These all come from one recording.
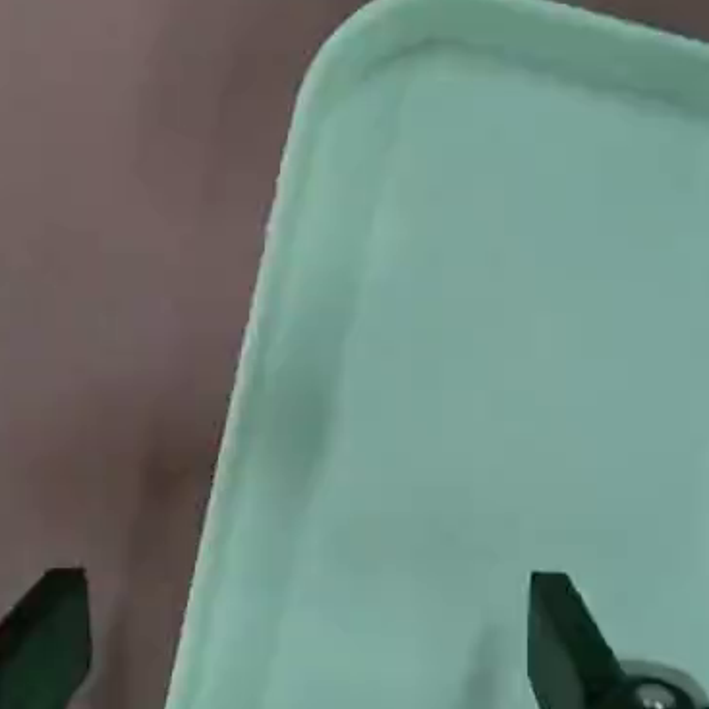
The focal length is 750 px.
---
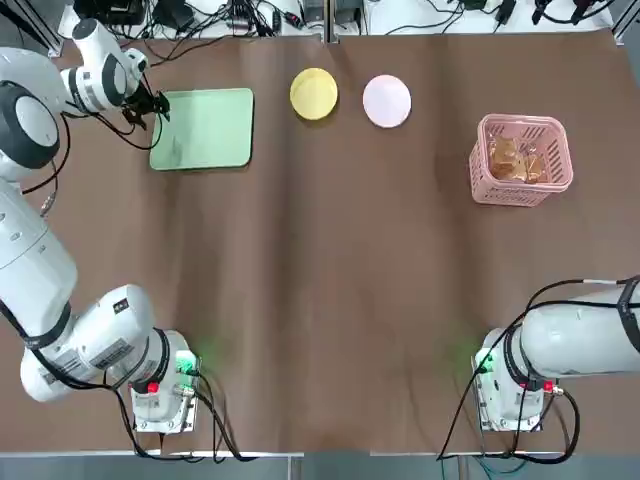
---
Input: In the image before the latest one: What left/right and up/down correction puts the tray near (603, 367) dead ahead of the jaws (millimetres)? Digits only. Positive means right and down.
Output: (69, -40)
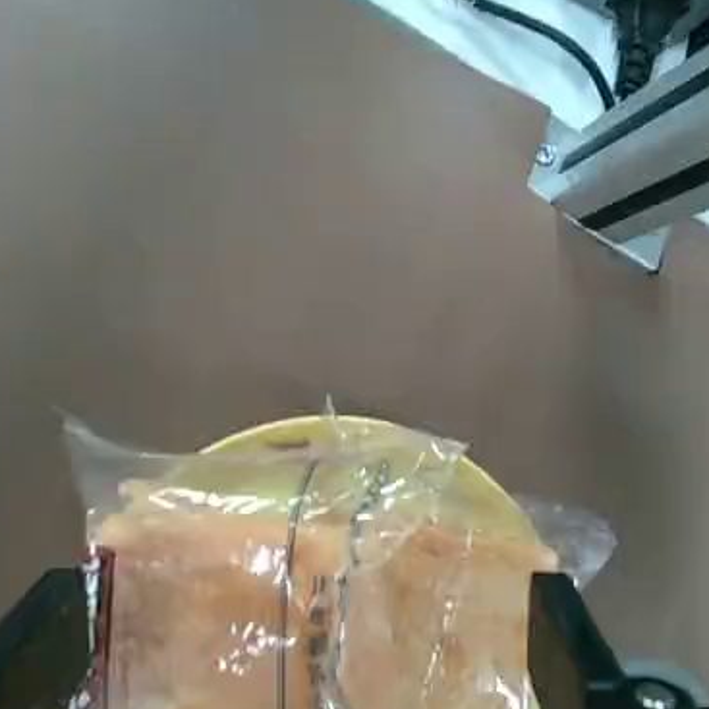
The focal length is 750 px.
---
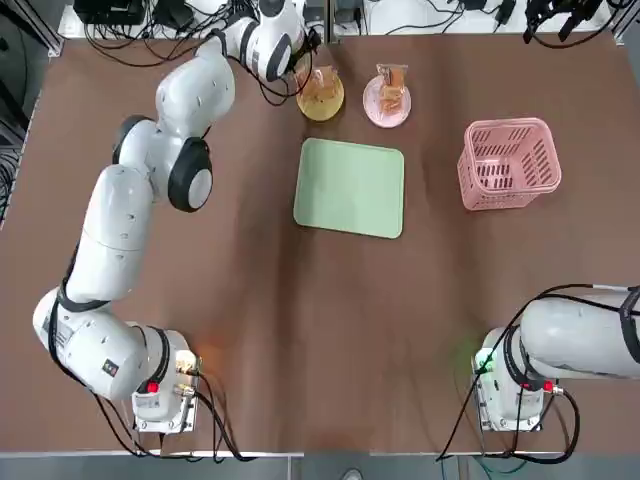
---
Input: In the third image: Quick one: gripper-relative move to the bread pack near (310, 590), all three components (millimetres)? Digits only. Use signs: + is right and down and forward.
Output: (-2, 13, 23)
